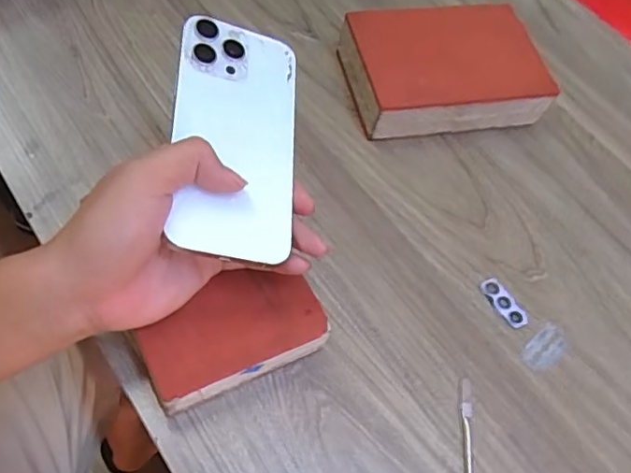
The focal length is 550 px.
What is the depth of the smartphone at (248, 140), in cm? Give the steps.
Edge pixels: (244, 28), (226, 259)
Physical span across the view ≈ 14.2 cm
Apparent span = √((244 − 226)² + (259 − 28)²) = 232 px
Depth = focal length × physical span ÷ apparent span = 550 × 14.2 ÷ 232 = 33.7 cm
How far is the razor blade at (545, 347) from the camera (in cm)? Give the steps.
Edge pixels: (562, 331), (527, 366)
Physical span across the view ≈ 3.6 cm
Apparent span = √((562 − 527)² + (366 − 331)²) = 49 px
Depth = focal length × physical span ÷ apparent span = 550 × 3.6 ÷ 49 = 40.4 cm
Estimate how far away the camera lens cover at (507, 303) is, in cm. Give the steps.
Edge pixels: (483, 280), (525, 326)
Physical span across the view ≈ 4.6 cm
Apparent span = √((525 − 483)² + (326 − 280)²) = 62 px
Depth = focal length × physical span ÷ apparent span = 550 × 4.6 ÷ 62 = 40.8 cm
